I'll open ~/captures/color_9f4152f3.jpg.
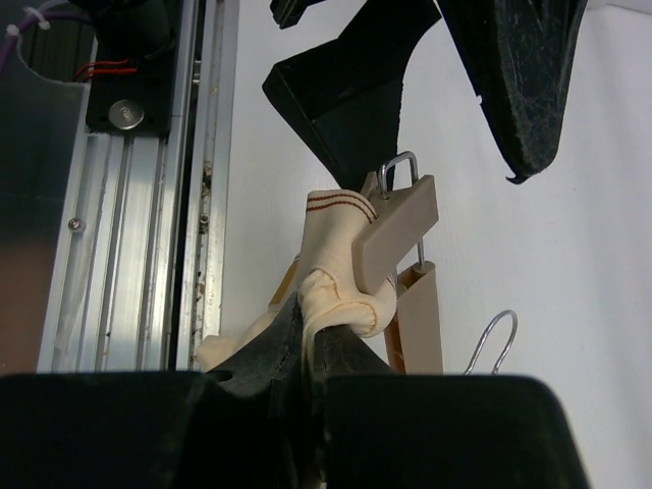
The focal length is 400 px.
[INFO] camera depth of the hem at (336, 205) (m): 0.14
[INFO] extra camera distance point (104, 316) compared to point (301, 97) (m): 0.14
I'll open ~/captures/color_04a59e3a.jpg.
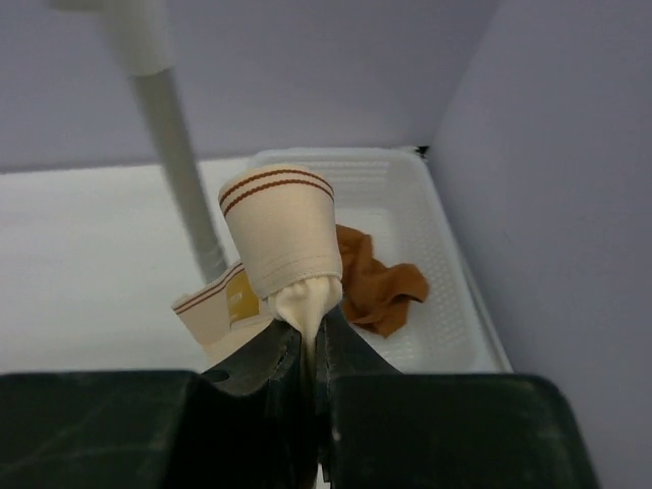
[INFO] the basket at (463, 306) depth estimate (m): 0.50
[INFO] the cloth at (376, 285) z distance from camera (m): 0.53
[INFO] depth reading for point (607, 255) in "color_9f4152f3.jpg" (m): 0.38
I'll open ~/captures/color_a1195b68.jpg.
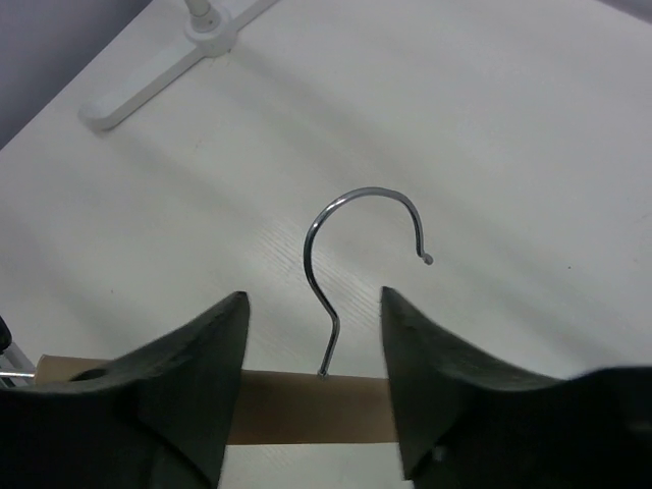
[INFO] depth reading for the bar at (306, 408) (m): 0.14
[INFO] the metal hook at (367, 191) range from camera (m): 0.42
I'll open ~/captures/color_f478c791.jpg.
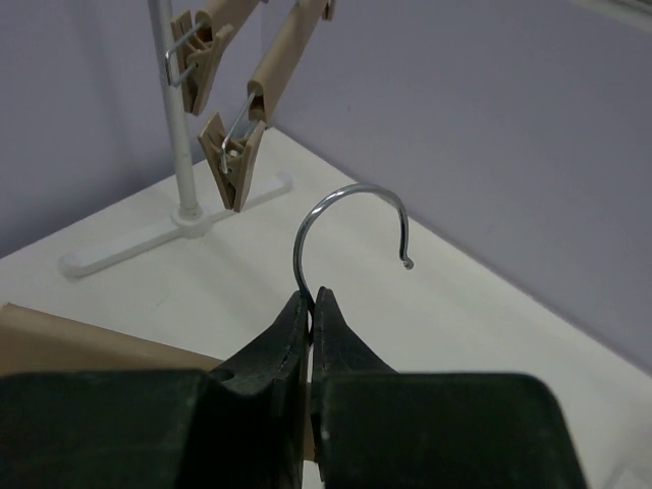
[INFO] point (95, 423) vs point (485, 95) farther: point (485, 95)
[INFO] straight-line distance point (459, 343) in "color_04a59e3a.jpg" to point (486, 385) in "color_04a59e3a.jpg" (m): 0.50
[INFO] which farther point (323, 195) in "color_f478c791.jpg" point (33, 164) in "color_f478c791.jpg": point (323, 195) in "color_f478c791.jpg"
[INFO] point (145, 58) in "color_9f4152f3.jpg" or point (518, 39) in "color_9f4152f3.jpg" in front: point (518, 39) in "color_9f4152f3.jpg"
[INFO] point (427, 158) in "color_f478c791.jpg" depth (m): 0.64
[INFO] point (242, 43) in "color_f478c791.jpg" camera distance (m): 0.72
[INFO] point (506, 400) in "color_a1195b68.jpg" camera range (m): 0.05
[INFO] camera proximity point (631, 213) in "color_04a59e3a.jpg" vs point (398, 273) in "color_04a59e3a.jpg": point (631, 213) in "color_04a59e3a.jpg"
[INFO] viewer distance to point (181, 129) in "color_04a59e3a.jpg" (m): 0.20
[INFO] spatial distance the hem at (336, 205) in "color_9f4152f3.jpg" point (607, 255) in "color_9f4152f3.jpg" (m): 0.36
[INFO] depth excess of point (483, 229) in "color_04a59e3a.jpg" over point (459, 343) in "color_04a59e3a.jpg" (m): 0.14
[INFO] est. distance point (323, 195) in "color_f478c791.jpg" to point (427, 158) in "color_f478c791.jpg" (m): 0.19
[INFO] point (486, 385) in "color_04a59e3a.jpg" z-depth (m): 0.03
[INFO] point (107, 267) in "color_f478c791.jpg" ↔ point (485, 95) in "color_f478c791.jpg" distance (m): 0.57
